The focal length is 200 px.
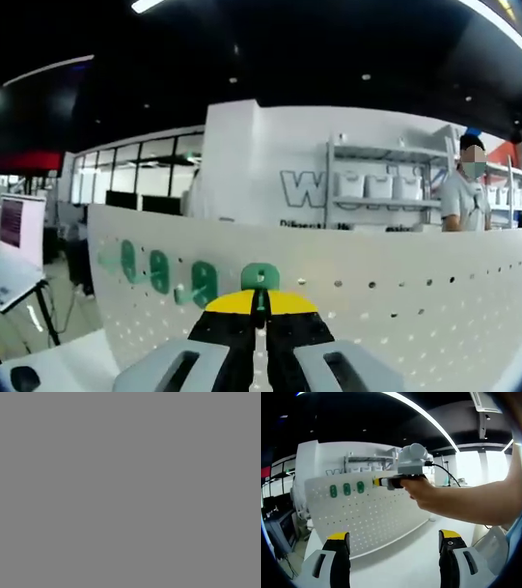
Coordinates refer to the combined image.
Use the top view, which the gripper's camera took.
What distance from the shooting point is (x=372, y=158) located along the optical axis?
224.9 cm

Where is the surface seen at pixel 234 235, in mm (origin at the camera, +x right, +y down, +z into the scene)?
(-20, 29, 149)

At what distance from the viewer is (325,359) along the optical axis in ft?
0.160

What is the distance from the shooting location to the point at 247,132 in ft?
8.462

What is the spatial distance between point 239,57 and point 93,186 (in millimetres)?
4723

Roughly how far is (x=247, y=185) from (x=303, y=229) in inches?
94.91

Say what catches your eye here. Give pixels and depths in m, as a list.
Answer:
- green hook (260, 280): 0.122 m

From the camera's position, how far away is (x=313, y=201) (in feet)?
8.363

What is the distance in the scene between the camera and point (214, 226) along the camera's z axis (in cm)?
15.4

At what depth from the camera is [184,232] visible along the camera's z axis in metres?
0.161

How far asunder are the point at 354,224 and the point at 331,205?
0.689 metres

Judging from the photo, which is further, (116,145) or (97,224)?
(116,145)

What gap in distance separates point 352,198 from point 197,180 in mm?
1868

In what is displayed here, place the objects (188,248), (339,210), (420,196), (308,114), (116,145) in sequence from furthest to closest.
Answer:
(116,145) → (308,114) → (339,210) → (420,196) → (188,248)

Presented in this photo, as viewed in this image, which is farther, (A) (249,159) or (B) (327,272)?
(A) (249,159)

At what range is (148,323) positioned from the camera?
17.3 centimetres

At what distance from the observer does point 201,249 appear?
156 mm

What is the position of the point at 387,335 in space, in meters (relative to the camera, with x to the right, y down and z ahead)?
(0.100, 0.110, 0.110)
